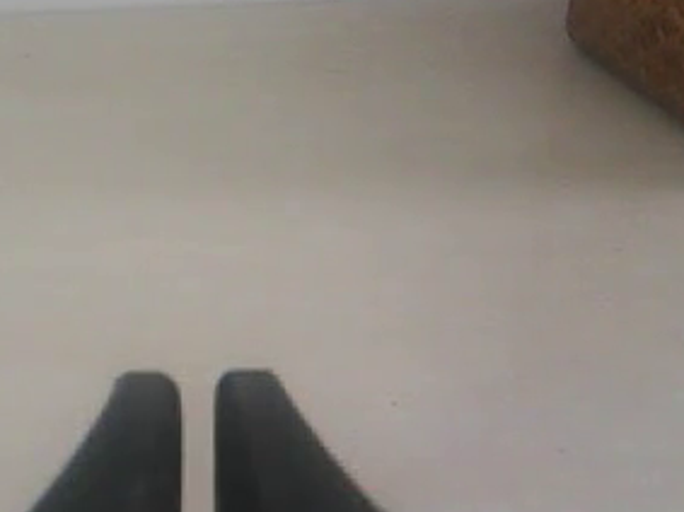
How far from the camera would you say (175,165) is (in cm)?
52.8

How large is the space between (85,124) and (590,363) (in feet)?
0.87

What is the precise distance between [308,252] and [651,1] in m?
0.18

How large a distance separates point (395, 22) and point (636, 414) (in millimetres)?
314

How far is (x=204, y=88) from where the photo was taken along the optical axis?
1.934ft

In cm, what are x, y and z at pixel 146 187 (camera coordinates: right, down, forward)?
(-8.5, -3.0, 51.3)

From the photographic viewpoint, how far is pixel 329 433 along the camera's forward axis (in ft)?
1.29

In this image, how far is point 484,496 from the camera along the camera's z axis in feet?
1.23

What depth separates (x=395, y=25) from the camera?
0.65 m

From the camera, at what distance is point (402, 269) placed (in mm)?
468

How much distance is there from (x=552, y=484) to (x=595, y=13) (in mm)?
262

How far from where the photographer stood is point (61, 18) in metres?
0.66

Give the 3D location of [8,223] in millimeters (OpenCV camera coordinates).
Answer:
(-139, -13, 487)

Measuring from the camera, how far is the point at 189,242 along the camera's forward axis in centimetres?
47.9

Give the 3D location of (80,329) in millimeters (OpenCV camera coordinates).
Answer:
(-96, 27, 431)

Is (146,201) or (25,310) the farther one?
(146,201)

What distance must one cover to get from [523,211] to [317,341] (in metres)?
0.12

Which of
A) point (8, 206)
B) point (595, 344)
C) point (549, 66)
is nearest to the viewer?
point (595, 344)

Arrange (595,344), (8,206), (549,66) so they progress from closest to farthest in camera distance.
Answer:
1. (595,344)
2. (8,206)
3. (549,66)

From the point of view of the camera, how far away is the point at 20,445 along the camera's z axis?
0.38 metres

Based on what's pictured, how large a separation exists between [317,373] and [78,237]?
0.13 metres

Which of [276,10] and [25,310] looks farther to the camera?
[276,10]

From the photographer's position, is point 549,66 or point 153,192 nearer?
point 153,192
